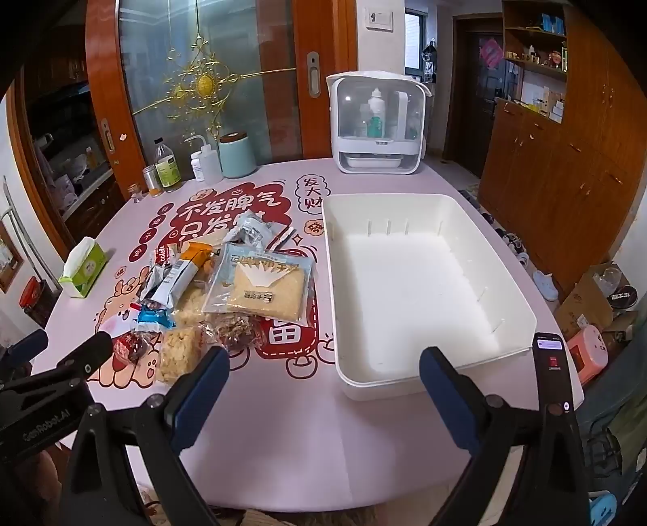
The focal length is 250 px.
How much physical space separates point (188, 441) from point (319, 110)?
0.850 meters

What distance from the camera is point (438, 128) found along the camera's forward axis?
2588 millimetres

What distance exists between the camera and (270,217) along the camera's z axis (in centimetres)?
52.3

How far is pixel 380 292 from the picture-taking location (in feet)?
1.202

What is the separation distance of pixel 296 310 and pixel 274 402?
12.6cm

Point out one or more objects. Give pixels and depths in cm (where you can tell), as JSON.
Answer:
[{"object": "phone", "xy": [552, 372]}, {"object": "empty white bin", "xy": [409, 291], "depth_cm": 36.6}]

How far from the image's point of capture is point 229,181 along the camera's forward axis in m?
0.691

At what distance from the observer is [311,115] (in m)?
0.678

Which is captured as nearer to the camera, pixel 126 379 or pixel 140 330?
pixel 126 379

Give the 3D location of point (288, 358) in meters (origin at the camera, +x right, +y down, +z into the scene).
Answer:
(-0.046, 0.101, 0.303)

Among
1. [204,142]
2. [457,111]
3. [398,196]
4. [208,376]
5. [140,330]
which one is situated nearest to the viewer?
[208,376]

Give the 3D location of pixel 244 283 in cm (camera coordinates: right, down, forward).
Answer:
(-11.4, 0.7, 34.1)

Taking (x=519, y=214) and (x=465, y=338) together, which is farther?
(x=519, y=214)

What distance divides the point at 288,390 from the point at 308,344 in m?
0.068

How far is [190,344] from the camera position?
0.281m

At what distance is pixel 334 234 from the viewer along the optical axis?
0.445 m

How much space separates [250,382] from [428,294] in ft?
0.939

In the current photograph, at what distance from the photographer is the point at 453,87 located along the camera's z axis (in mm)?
2070
